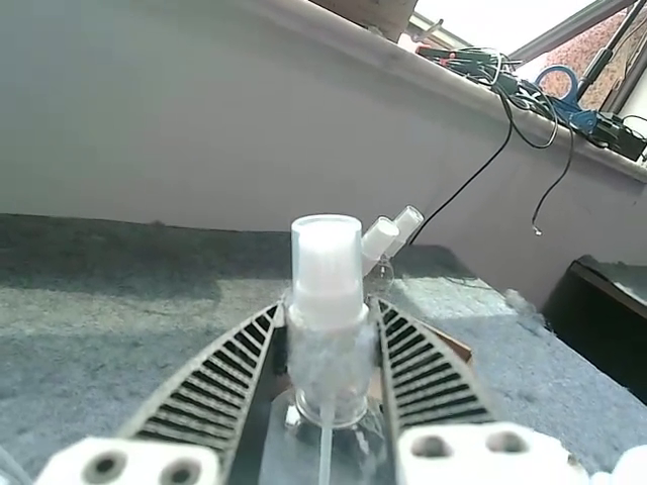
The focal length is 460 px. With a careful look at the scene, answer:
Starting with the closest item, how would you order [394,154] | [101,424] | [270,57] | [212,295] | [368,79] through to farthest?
[101,424], [212,295], [270,57], [368,79], [394,154]

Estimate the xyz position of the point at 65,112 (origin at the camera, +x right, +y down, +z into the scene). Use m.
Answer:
(-0.227, -0.113, 0.403)

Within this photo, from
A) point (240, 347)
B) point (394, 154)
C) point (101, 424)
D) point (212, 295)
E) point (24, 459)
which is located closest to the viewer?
point (240, 347)

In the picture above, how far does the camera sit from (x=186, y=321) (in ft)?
1.026

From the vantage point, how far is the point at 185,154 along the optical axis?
48.4 cm

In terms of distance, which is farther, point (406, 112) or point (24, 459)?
point (406, 112)

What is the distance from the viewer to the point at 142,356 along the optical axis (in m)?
0.277

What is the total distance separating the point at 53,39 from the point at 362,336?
0.384m

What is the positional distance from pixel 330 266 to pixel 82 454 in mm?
66

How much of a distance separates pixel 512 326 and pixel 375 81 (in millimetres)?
315

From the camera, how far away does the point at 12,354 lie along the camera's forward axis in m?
0.249

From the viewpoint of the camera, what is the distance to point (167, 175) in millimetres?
482

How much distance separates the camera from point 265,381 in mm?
105

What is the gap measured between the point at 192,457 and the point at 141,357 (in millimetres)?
225

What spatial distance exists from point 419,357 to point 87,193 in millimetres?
427

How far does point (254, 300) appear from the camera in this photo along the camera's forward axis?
357mm

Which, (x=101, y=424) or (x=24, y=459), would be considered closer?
(x=24, y=459)

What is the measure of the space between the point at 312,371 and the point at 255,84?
0.415 metres

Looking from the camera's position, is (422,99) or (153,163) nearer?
(153,163)

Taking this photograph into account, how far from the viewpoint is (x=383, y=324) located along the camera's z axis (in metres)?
0.117

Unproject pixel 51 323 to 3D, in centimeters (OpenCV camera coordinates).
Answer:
(-16.3, 5.0, 27.4)

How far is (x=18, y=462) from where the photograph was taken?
0.672 feet

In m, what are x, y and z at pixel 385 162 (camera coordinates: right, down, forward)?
(0.084, -0.106, 0.614)
